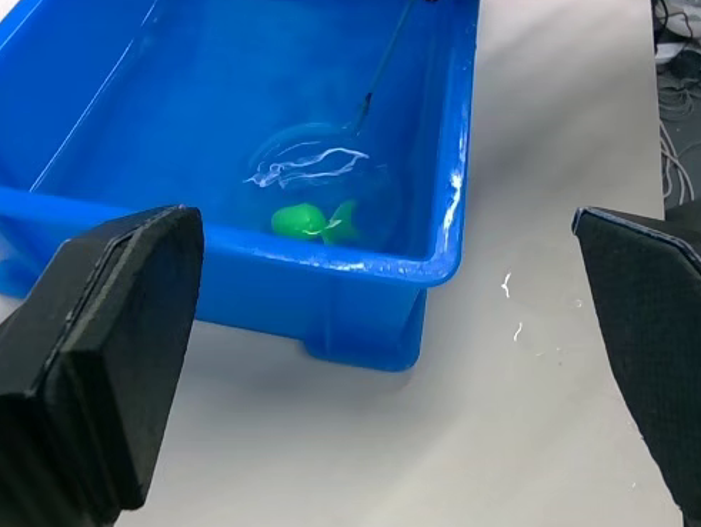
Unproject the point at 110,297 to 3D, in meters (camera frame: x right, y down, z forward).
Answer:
(-0.027, 0.004, 0.062)

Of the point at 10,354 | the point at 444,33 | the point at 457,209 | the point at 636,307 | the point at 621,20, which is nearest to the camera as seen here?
the point at 10,354

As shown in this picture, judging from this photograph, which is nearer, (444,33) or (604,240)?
(604,240)

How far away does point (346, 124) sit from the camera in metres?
0.268

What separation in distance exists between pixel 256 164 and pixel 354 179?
45 millimetres

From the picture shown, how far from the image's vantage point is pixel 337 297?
188 mm

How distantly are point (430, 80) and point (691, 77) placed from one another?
1.103 meters

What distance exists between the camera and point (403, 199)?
249mm

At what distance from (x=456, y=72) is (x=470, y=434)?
0.441 ft

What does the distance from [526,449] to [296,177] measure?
14.6 cm

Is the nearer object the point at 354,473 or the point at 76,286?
the point at 76,286

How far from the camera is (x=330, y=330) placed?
208 mm

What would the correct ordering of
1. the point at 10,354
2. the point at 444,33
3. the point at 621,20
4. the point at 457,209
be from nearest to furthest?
the point at 10,354 < the point at 457,209 < the point at 444,33 < the point at 621,20

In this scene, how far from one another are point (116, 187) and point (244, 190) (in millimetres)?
57

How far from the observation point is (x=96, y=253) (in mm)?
69

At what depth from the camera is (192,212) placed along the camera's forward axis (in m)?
0.092

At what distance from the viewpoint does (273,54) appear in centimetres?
29.3

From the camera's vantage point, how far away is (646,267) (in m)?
0.078

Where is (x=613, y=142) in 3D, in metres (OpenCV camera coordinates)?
(0.136, -0.063, 0.286)

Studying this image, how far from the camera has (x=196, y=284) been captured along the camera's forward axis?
0.092m

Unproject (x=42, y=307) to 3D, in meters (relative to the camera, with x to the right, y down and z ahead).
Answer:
(-0.034, 0.005, 0.061)

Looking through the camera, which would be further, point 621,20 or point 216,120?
point 621,20

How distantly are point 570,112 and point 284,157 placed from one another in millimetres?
156
